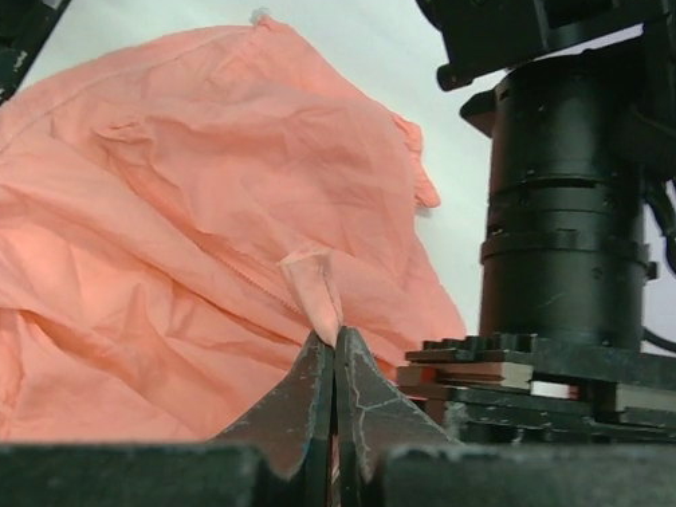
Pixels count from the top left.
measured depth of the surface at x=102, y=94 = 418 mm
farther of the surface at x=51, y=389 and the surface at x=667, y=219 = The surface at x=51, y=389
camera-to-surface at x=437, y=392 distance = 186 mm
